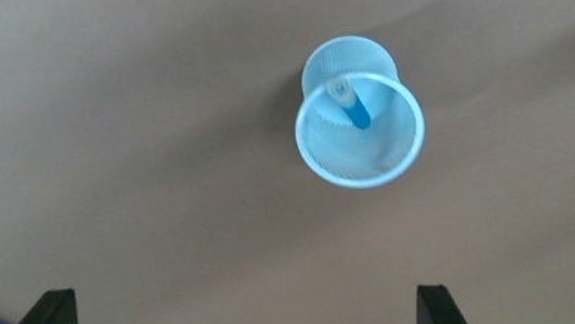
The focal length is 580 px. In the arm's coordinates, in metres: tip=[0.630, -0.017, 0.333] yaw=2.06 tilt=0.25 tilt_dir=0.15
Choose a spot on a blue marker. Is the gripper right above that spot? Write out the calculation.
Blue marker: pixel (339, 88)
Where the gripper would land: (302, 20)
Offset right in the picture ≈ 0.029 m
Offset up in the picture ≈ -0.021 m
Picture right, in the arm's axes = (cos(yaw), sin(yaw)) = (cos(2.06), sin(2.06)) = (-0.470, 0.883)
Picture up, in the arm's axes = (-sin(yaw), cos(yaw)) = (-0.883, -0.470)
Move = offset right × picture right + offset up × picture up = 0.029 × (-0.470, 0.883) + (-0.021) × (-0.883, -0.470) = (0.005, 0.035) m
Target = tip + move = (0.630, -0.017) + (0.005, 0.035) = (0.635, 0.018) m
Length of the move = √(0.005² + 0.035²) = 0.035 m
Lined up (within 0.02 m)? 0.035 ≥ 0.02, so no
